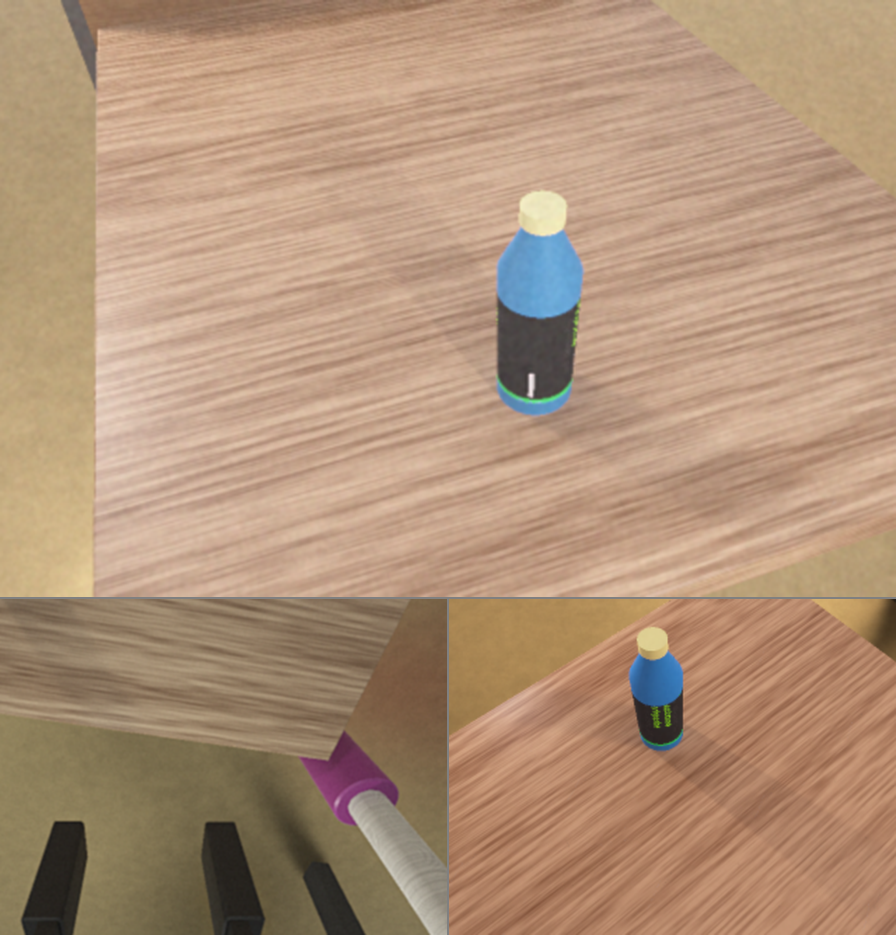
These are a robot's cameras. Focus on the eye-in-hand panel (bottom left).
Q1. Can you see whether the spot at x=16, y=912 or the spot at x=30, y=630 is farther from the camera?
A1. the spot at x=16, y=912

Q2. Estimate depth: the spot at x=105, y=799.
A2. 150.7 centimeters

Q3. the depth at the spot at x=226, y=638?
A3. 40.4 centimeters

Q4. Can you tell me whether the spot at x=292, y=618 or the spot at x=159, y=815 is closer to the camera?
A4. the spot at x=292, y=618

